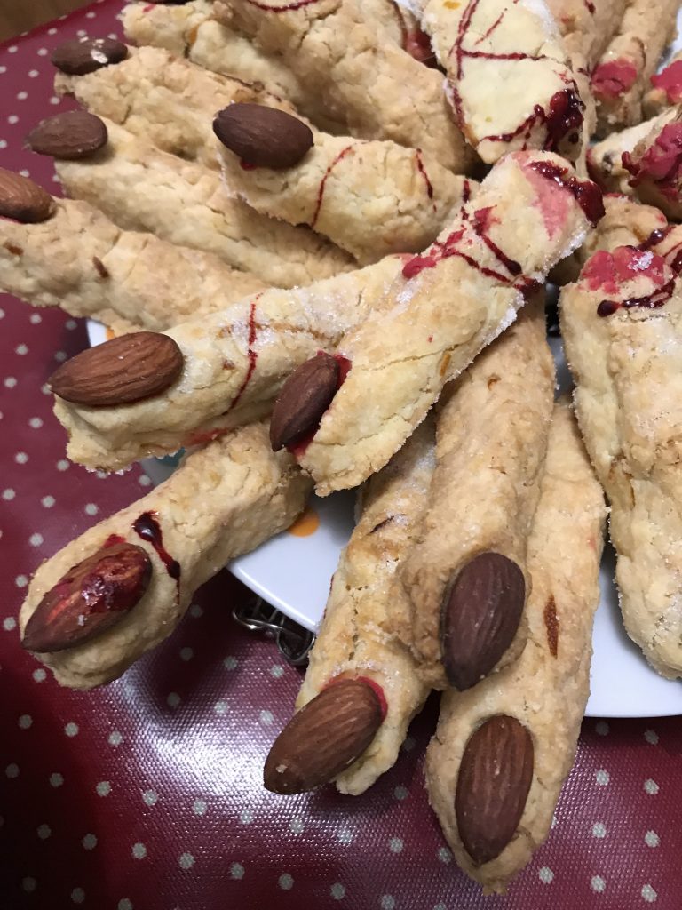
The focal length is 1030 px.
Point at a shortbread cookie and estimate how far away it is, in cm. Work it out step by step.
Location: (527, 697)
Edge pixels: (477, 879), (567, 406)
Size in the image = sqrt((567 - 477)^2 + (879 - 406)^2) = 481 px
Physical size: about 7.8 cm
Depth = focal length * physical size / size in the image = 1030 * 7.8 / 481 = 16.7 cm
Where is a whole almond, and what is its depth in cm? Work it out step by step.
Location: (493, 786)
Edge pixels: (479, 864), (505, 716)
Size in the image = sqrt((505 - 479)^2 + (864 - 716)^2) = 150 px
Physical size: about 2.3 cm
Depth = focal length * physical size / size in the image = 1030 * 2.3 / 150 = 15.8 cm
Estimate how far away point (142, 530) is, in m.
0.18
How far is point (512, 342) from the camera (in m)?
0.20
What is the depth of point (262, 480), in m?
0.19
